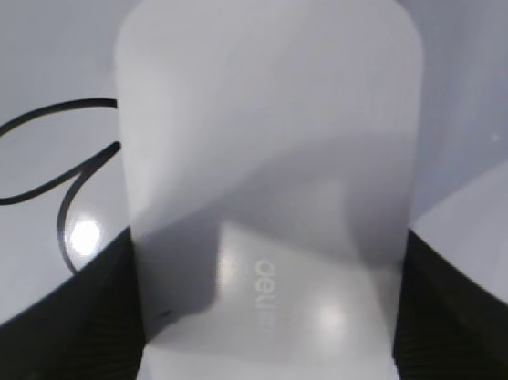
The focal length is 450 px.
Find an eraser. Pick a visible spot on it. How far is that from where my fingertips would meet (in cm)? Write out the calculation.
Where the fingertips would meet: pixel (265, 249), depth ≈ 12.1 cm
Eraser: pixel (268, 181), depth ≈ 9.4 cm
Ahead = object depth − fingertip depth = 9.4 − 12.1 = -2.7 cm
Right of the fingertips ≈ 0.1 cm
Down from the fingertips ≈ -2.0 cm
Total distance = √(ahead² + right² + down²) = √((-2.7)² + 0.1² + (-2.0)²) = 3.4 cm
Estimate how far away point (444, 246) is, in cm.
16.8
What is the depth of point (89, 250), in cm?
13.7
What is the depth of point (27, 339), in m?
0.069
